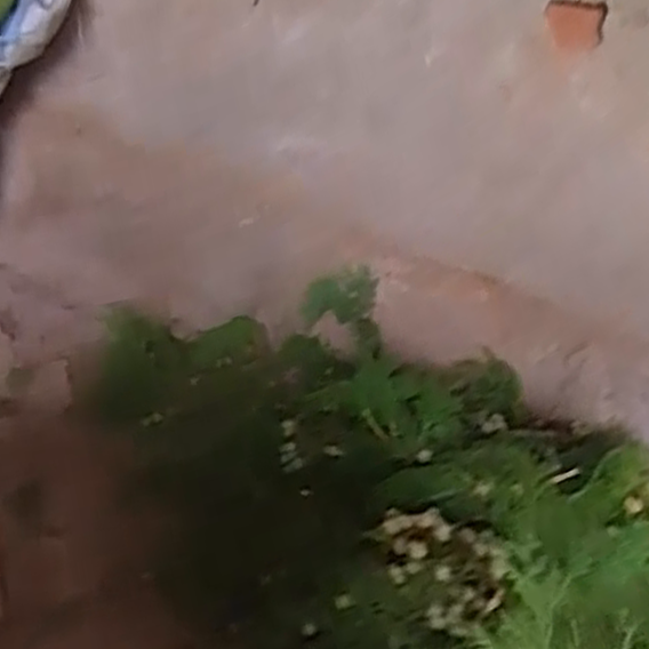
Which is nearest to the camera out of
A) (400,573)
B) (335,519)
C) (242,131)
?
(400,573)

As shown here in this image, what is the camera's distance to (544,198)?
1.037 meters

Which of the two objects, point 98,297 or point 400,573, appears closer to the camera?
point 400,573

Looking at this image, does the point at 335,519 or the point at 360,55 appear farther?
the point at 360,55

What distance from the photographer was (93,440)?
1099 mm

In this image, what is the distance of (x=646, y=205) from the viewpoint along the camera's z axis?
99.6 centimetres

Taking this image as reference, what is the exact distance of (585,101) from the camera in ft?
3.195

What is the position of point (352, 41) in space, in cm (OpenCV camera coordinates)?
(3.3, -34.6, 107.0)

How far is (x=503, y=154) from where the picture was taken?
1031 millimetres

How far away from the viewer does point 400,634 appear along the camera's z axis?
74.1cm

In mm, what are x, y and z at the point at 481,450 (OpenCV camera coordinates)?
(158, 128, 911)

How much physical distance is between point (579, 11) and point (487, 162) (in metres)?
0.189

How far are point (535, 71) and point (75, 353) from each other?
0.706 m

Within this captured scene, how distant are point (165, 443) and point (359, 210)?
0.388 meters

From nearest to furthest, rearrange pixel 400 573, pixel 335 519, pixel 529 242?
1. pixel 400 573
2. pixel 335 519
3. pixel 529 242

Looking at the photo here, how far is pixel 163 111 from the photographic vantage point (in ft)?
4.012

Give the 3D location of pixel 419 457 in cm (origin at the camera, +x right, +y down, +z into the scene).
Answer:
(10.0, 14.2, 95.2)

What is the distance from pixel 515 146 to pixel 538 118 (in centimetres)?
4.0

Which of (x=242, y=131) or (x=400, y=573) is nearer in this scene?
(x=400, y=573)

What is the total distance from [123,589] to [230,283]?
0.462m

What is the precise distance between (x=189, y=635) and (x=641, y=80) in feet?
2.438

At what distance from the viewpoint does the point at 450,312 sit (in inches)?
43.74

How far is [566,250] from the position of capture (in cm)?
105.0
